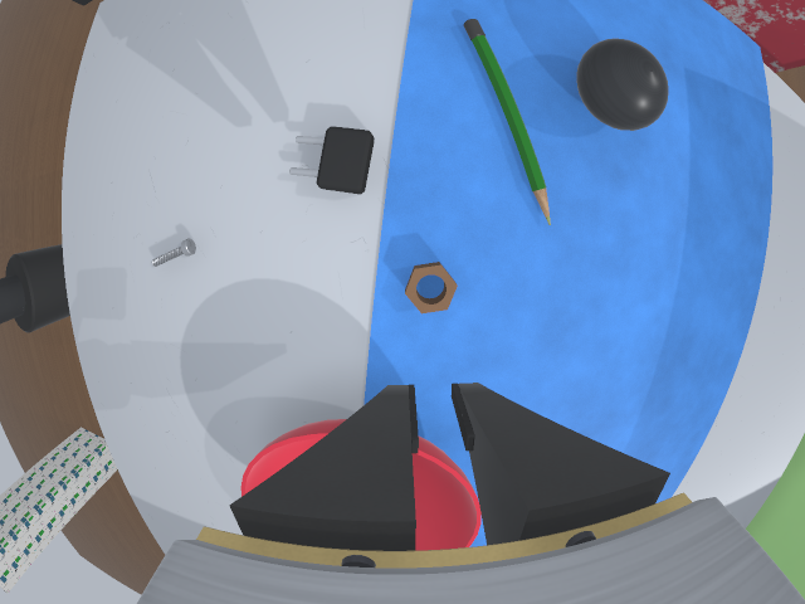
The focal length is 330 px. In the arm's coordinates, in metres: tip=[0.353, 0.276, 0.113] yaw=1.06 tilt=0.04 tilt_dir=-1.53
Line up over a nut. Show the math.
Nut: pixel (430, 302)
Where the gripper would land: (424, 315)
Gap right in the image ~ 0.004 m
Gap up in the image ~ 0.010 m
Image right, in the arm's axes = (cos(yaw), sin(yaw)) = (cos(1.06), sin(1.06)) = (0.489, 0.872)
Image up, in the arm's axes = (-sin(yaw), cos(yaw)) = (-0.872, 0.489)
Move = gap right * image right + gap up * image up = 0.004 * (0.489, 0.872) + 0.010 * (-0.872, 0.489) = (-0.007, 0.008) m
New position = tip + move = (0.353, 0.276) + (-0.007, 0.008) = (0.346, 0.284) m
Distance to move = sqrt((-0.007)**2 + 0.008**2) = 0.011 m
Lined up already (within 0.02 m)? 0.011 < 0.02, so yes
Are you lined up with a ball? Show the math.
Ball: pixel (621, 84)
Where the gripper would land: (424, 315)
Gap right in the image ~ 0.101 m
Gap up in the image ~ 0.133 m
Image right, in the arm's axes = (cos(yaw), sin(yaw)) = (cos(1.06), sin(1.06)) = (0.489, 0.872)
Image up, in the arm's axes = (-sin(yaw), cos(yaw)) = (-0.872, 0.489)
Move = gap right * image right + gap up * image up = 0.101 * (0.489, 0.872) + 0.133 * (-0.872, 0.489) = (-0.067, 0.153) m
New position = tip + move = (0.353, 0.276) + (-0.067, 0.153) = (0.286, 0.429) m
Distance to move = sqrt((-0.067)**2 + 0.153**2) = 0.167 m
Lined up (within 0.02 m)? 0.167 >= 0.02, so no
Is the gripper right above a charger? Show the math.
Charger: pixel (341, 159)
Where the gripper would land: (424, 315)
Gap right in the image ~ -0.043 m
Gap up in the image ~ 0.092 m
Image right, in the arm's axes = (cos(yaw), sin(yaw)) = (cos(1.06), sin(1.06)) = (0.489, 0.872)
Image up, in the arm's axes = (-sin(yaw), cos(yaw)) = (-0.872, 0.489)
Move = gap right * image right + gap up * image up = -0.043 * (0.489, 0.872) + 0.092 * (-0.872, 0.489) = (-0.101, 0.007) m
New position = tip + move = (0.353, 0.276) + (-0.101, 0.007) = (0.252, 0.283) m
Distance to move = sqrt((-0.101)**2 + 0.007**2) = 0.101 m
Lined up (within 0.02 m)? 0.101 >= 0.02, so no
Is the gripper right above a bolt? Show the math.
Bolt: pixel (186, 248)
Where the gripper would land: (424, 315)
Gap right in the image ~ -0.153 m
Gap up in the image ~ 0.047 m
Image right, in the arm's axes = (cos(yaw), sin(yaw)) = (cos(1.06), sin(1.06)) = (0.489, 0.872)
Image up, in the arm's axes = (-sin(yaw), cos(yaw)) = (-0.872, 0.489)
Move = gap right * image right + gap up * image up = -0.153 * (0.489, 0.872) + 0.047 * (-0.872, 0.489) = (-0.116, -0.110) m
New position = tip + move = (0.353, 0.276) + (-0.116, -0.110) = (0.237, 0.166) m
Distance to move = sqrt((-0.116)**2 + (-0.110)**2) = 0.160 m
Lined up (within 0.02 m)? 0.160 >= 0.02, so no
